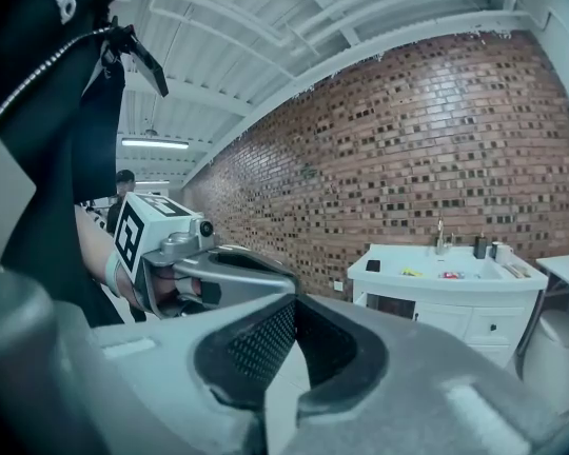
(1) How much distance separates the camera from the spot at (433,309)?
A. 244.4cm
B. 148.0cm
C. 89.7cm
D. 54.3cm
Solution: D
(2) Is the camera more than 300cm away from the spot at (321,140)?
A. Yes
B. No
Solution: B
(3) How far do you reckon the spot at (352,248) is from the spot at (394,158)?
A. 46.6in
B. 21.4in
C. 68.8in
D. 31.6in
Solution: D
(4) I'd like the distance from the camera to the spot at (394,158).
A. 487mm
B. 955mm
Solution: B
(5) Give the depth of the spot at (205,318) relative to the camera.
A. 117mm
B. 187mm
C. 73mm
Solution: C
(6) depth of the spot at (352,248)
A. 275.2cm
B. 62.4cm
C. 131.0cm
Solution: C
